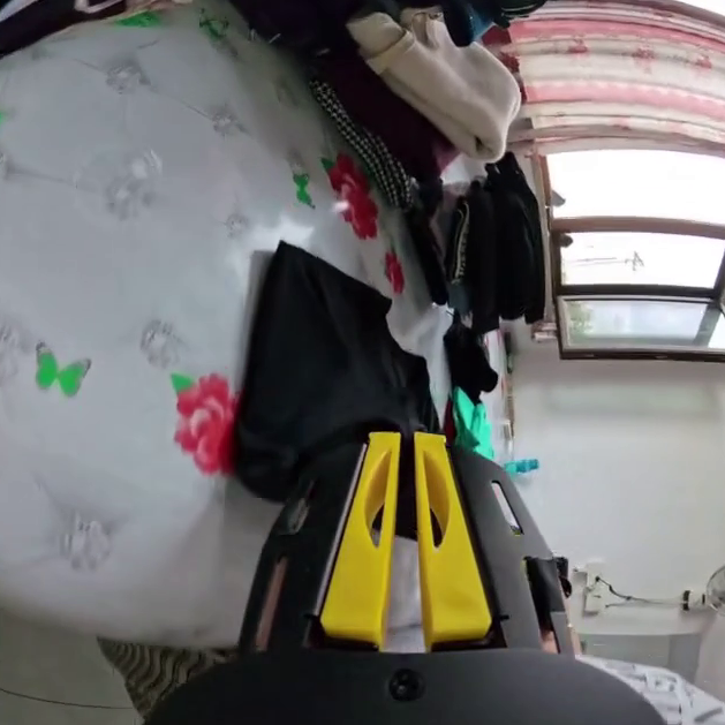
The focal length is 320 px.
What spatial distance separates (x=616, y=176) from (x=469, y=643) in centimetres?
198.2

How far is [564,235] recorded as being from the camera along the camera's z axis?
1.585 meters

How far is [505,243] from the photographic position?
0.490 metres

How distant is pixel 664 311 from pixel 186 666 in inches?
98.78

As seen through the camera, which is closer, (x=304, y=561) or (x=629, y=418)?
(x=304, y=561)

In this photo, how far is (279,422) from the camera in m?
0.262

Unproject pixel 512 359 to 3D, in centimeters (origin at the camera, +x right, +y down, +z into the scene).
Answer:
(99.3, -5.3, 201.6)

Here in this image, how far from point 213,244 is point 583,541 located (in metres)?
1.886

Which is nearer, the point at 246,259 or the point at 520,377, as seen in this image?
the point at 246,259

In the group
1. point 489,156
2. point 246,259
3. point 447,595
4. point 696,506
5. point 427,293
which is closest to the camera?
point 447,595

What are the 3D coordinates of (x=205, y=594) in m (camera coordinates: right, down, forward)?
(-0.121, 0.155, 0.178)

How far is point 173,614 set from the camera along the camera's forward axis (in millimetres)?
154

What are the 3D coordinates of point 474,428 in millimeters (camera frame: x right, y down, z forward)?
(258, 147, 704)

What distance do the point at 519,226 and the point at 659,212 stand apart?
1.642 m

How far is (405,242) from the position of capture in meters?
0.584

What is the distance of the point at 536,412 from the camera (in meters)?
1.773

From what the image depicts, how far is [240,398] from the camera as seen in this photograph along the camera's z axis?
0.248m

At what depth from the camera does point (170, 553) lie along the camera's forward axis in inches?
6.54

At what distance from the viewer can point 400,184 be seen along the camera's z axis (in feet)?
1.565

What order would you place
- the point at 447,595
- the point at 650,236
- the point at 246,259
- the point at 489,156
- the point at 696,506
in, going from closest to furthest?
the point at 447,595, the point at 246,259, the point at 489,156, the point at 696,506, the point at 650,236

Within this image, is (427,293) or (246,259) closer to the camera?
(246,259)

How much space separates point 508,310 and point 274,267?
0.460m

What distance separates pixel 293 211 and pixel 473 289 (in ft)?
1.176
